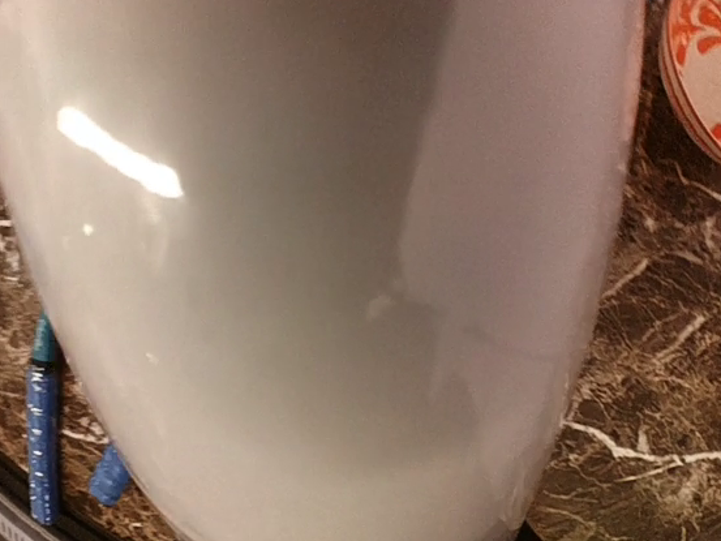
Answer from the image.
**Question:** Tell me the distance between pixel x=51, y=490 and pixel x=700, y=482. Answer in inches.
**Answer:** 19.2

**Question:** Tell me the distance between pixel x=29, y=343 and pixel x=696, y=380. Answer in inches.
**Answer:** 18.6

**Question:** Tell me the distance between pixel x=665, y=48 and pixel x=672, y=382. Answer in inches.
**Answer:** 7.2

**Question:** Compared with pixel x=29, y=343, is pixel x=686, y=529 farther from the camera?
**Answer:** no

